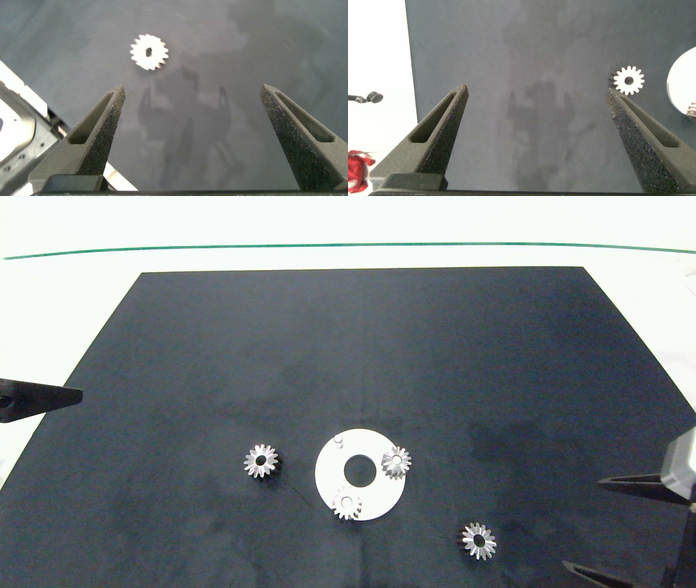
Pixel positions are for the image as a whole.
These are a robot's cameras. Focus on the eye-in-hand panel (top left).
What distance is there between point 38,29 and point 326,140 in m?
0.333

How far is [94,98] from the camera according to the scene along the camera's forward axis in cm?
25.8

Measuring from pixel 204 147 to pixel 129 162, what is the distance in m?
0.116

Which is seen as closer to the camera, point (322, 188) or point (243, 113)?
point (322, 188)

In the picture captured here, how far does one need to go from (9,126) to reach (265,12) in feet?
1.462

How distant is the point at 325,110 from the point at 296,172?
21.6 centimetres

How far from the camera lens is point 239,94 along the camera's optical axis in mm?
247

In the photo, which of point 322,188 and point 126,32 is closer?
point 322,188

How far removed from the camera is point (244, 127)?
25.3 cm

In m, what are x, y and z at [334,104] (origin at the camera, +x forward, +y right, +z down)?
(0.243, 0.218, 0.009)

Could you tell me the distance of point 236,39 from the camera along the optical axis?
0.779 ft

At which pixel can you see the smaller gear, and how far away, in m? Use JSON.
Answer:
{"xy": [149, 52], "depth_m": 0.226}

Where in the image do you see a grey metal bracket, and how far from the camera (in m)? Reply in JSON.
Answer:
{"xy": [40, 135], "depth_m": 0.329}

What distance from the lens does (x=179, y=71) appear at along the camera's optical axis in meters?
0.247

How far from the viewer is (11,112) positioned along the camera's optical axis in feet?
1.011

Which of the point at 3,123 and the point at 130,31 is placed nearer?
the point at 130,31

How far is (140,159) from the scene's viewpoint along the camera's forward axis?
0.877ft

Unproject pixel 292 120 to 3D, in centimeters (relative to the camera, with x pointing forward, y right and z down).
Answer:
(8.9, 5.9, 1.2)

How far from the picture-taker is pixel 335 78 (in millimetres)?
238
